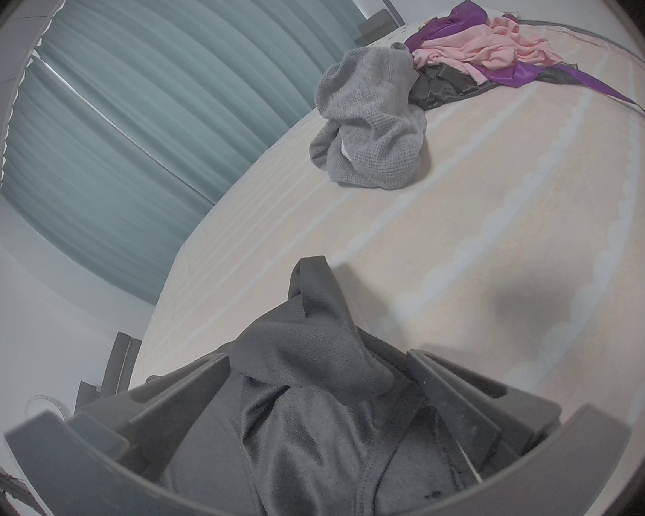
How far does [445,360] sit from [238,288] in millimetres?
271

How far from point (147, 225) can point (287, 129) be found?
1388 mm

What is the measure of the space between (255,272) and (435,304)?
0.227m

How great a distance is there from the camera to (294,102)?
1.046 m

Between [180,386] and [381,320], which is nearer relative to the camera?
[180,386]

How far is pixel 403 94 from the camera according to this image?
0.619 feet

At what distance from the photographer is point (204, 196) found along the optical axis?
1.291 metres

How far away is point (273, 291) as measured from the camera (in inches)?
8.53

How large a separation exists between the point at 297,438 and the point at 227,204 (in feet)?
2.672

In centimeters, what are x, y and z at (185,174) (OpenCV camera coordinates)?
(-98.0, -60.1, 114.5)

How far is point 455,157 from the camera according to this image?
15.7cm

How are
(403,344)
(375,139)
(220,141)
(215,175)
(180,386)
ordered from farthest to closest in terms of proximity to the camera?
(215,175) → (220,141) → (375,139) → (403,344) → (180,386)

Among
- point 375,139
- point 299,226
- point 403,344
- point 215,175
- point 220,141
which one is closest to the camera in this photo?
point 403,344

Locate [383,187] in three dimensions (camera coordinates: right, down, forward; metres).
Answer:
(0.062, -0.072, 0.188)

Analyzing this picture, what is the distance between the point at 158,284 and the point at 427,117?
8.151 ft

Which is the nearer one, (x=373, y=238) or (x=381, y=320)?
(x=381, y=320)

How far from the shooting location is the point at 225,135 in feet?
3.512

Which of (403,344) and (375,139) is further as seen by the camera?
(375,139)

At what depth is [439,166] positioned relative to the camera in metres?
0.164

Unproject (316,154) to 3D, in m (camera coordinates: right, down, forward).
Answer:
(-0.008, -0.177, 0.310)

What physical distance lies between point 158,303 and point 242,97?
1.283m

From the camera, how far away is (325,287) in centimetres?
12.0

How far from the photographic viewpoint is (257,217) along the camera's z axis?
0.389 meters
